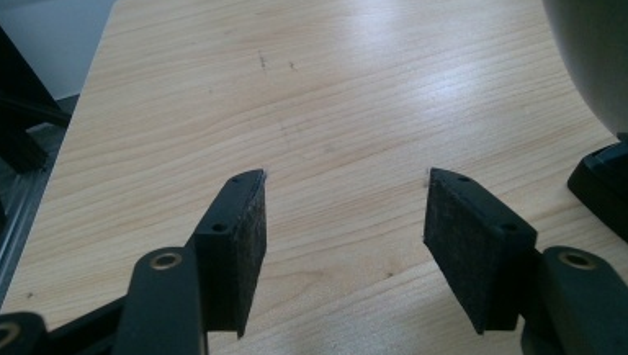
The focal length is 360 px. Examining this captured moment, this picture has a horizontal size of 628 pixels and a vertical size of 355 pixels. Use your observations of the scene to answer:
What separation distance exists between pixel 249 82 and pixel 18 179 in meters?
1.358

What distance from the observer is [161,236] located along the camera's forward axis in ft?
0.564

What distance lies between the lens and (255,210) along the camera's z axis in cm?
9.2

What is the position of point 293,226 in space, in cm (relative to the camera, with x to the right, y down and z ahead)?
(-1.0, 2.3, 16.5)

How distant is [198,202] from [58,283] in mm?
72

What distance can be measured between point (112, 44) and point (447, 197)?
0.376m

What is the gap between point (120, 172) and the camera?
0.210 meters

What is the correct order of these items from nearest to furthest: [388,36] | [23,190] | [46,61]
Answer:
[388,36] → [23,190] → [46,61]

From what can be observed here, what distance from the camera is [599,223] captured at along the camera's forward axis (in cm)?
14.4

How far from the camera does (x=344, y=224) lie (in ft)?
0.530

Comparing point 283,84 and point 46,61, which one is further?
point 46,61

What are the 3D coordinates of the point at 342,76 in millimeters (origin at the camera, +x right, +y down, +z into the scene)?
(20, -71, 249)

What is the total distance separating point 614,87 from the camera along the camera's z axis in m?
0.088

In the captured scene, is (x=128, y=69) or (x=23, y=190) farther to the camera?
(x=23, y=190)

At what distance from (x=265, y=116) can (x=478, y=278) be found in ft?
0.576

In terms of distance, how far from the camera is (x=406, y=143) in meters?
0.193

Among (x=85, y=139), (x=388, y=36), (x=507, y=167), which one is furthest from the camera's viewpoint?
(x=388, y=36)

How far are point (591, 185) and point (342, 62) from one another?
172 millimetres

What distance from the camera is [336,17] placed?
319 millimetres

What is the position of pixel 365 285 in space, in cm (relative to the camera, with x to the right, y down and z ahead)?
(2.0, 4.2, 14.0)

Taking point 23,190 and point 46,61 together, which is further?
point 46,61

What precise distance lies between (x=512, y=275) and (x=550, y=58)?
0.217 m

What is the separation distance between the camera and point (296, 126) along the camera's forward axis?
0.216 meters
